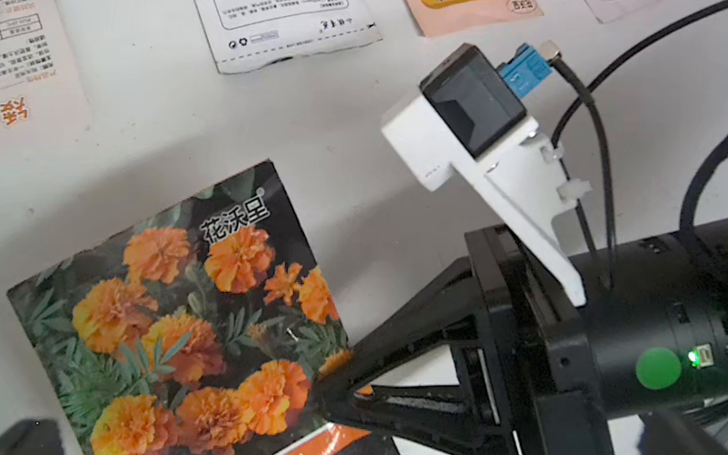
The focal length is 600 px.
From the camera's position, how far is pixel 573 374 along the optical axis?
0.681 feet

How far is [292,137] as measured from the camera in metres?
0.34

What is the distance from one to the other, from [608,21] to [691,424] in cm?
42.8

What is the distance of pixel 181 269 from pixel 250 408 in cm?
5.9

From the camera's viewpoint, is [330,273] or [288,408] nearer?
[288,408]

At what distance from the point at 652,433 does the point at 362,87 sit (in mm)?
284

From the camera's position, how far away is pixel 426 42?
15.31 inches

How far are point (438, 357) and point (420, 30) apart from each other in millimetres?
199

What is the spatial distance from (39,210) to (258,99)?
0.12 m

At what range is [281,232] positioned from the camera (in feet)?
0.84

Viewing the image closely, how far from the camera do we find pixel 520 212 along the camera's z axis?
0.727ft

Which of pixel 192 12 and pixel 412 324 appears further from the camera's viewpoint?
pixel 192 12

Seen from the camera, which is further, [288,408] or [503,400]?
[288,408]

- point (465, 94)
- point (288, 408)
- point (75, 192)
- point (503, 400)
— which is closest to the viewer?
point (465, 94)

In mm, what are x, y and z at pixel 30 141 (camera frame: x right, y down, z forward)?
(-158, -39, 281)

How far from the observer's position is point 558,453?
0.712ft

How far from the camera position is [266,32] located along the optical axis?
0.34 meters

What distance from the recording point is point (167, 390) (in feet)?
0.82

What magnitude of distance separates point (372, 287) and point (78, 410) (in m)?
0.15

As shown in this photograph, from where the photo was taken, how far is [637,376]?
222 millimetres

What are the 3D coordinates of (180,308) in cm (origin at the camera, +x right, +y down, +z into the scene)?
(-7.4, 2.8, 25.1)

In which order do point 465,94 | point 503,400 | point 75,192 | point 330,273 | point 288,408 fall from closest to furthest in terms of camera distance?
point 465,94 → point 503,400 → point 288,408 → point 75,192 → point 330,273

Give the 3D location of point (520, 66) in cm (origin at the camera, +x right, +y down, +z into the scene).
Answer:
(5.8, -5.7, 21.9)
